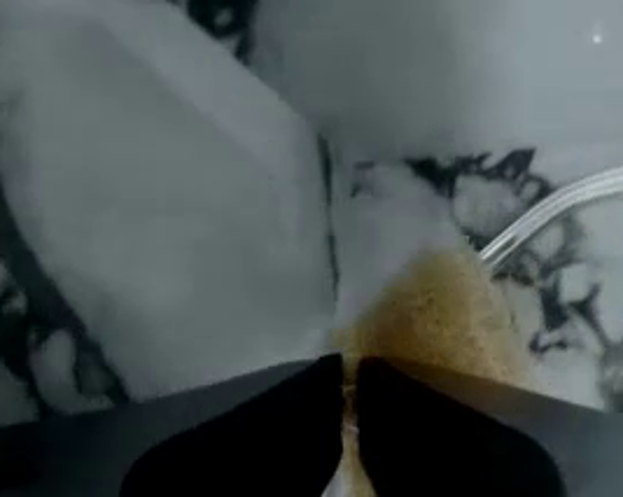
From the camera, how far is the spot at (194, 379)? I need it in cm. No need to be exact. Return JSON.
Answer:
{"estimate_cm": 9}
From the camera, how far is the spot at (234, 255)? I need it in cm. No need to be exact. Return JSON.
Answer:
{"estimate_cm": 11}
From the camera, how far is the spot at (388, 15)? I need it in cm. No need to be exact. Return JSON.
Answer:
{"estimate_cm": 8}
